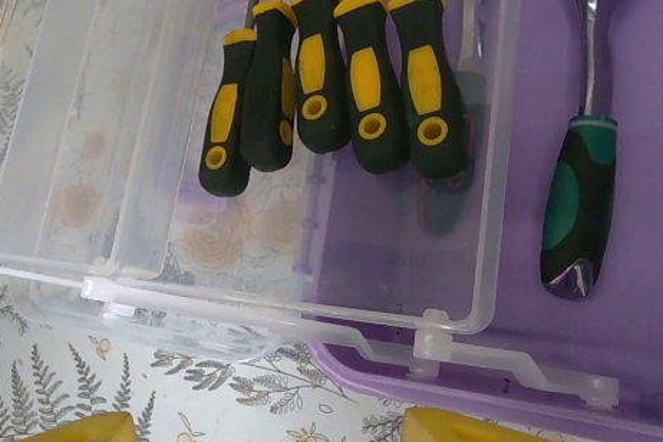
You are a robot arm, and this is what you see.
(1) Give the pixel coordinates of the open purple plastic case.
Solution: (662, 96)
